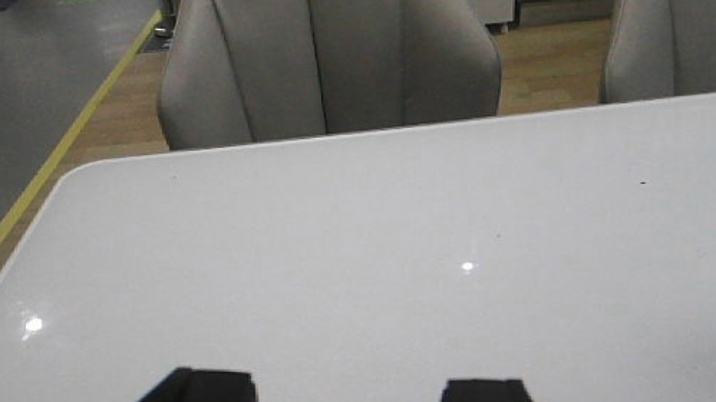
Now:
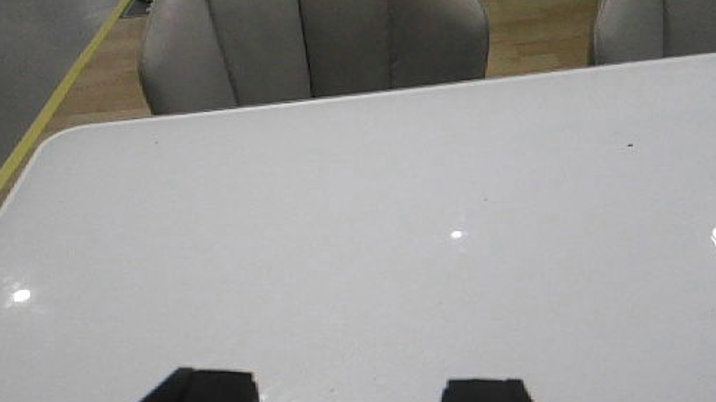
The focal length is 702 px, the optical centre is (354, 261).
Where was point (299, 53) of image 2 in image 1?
[313, 90]
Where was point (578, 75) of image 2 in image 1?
[589, 113]
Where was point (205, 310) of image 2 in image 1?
[220, 344]
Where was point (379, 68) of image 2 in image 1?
[392, 104]
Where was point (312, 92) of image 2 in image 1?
[326, 128]
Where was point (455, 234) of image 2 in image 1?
[466, 266]
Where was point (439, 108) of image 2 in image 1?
[452, 144]
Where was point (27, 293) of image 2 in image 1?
[45, 324]
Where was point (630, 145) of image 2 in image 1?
[642, 183]
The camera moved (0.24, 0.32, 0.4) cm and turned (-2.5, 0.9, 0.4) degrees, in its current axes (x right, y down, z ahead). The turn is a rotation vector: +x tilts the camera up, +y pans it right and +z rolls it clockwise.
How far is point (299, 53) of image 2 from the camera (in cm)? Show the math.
In image 1: (313, 90)
Lens distortion: small
Without the rotation = (313, 90) rotated by (2.5, -0.9, -0.4) degrees = (300, 57)
Shift in y = 57 - 53 = 4 px, too small to triangulate
Depth: about 106.9 cm
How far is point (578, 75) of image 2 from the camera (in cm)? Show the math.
In image 1: (589, 113)
Lens distortion: small
Without the rotation = (589, 113) rotated by (2.5, -0.9, -0.4) degrees = (578, 80)
Shift in y = 80 - 75 = 5 px, too small to triangulate
Depth: about 80.9 cm
